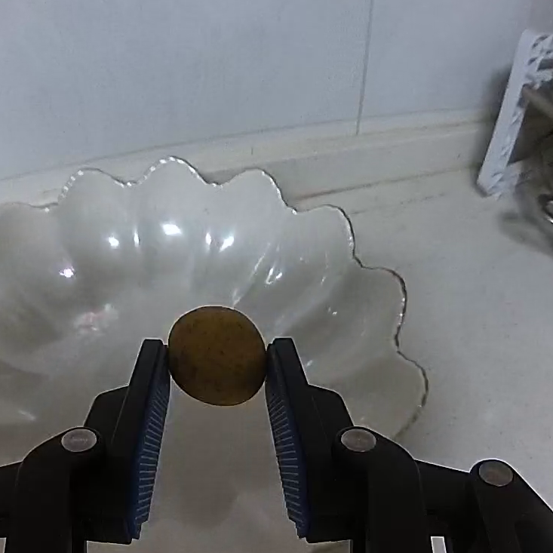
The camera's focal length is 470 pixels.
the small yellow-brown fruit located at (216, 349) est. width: 0.023 metres
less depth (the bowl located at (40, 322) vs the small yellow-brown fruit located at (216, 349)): the small yellow-brown fruit
